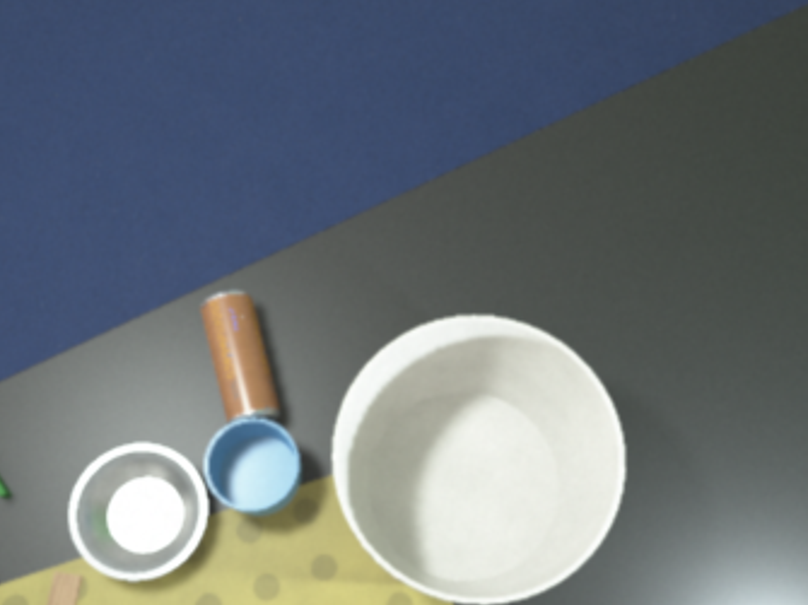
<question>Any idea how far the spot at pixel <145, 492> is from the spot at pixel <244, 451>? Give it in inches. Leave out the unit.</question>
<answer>4.2</answer>
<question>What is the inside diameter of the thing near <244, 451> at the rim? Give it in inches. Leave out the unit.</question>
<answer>3.3</answer>
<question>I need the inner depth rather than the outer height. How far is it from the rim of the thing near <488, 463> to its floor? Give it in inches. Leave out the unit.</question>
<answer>6.3</answer>
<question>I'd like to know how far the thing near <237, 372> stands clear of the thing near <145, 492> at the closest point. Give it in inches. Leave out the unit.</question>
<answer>2.1</answer>
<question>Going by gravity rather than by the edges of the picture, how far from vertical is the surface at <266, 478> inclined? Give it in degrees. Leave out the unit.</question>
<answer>90</answer>
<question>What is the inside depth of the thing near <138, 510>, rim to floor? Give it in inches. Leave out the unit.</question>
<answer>1.2</answer>
